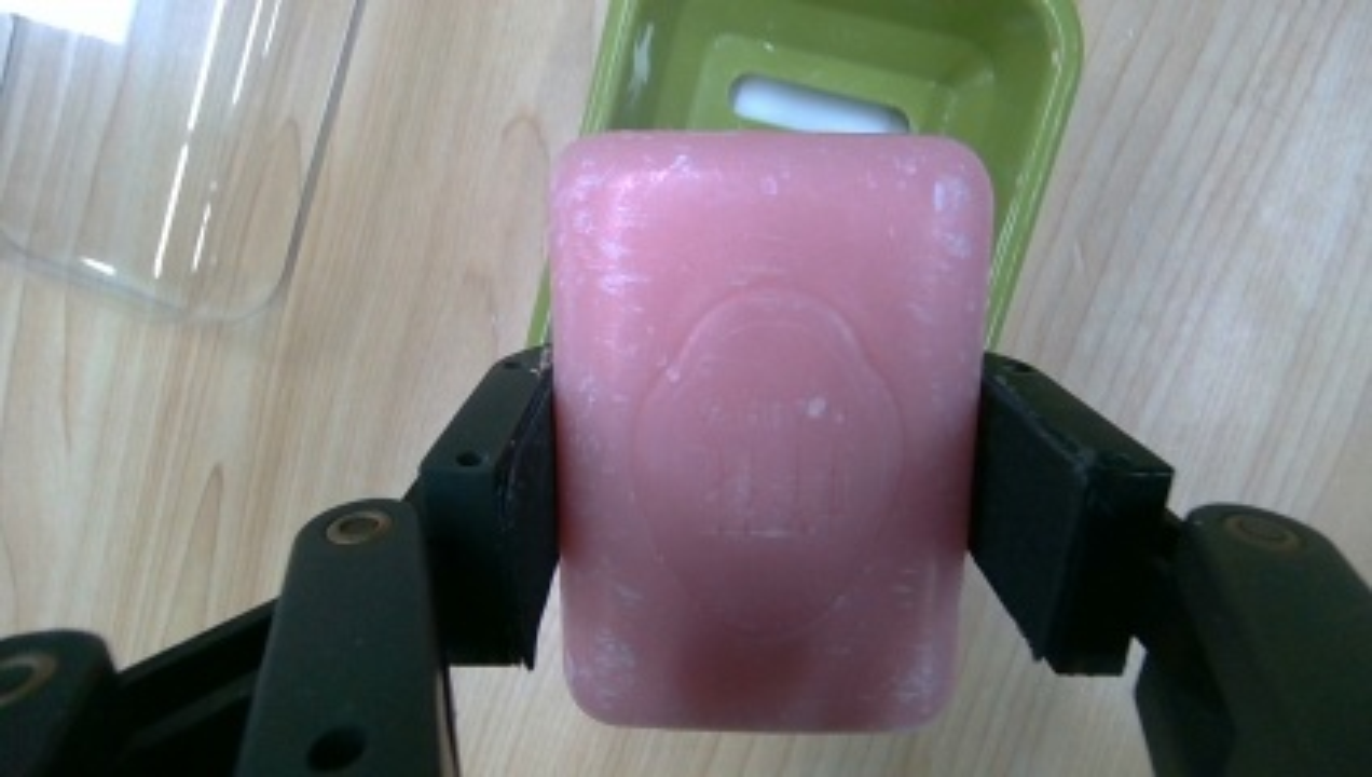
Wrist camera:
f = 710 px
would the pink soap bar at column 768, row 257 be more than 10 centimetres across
nope

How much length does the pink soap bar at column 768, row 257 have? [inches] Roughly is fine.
3 inches

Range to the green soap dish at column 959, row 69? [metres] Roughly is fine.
0.15 metres

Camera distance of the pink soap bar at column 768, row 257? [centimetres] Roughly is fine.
7 centimetres

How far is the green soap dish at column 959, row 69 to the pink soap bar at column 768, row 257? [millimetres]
106 millimetres

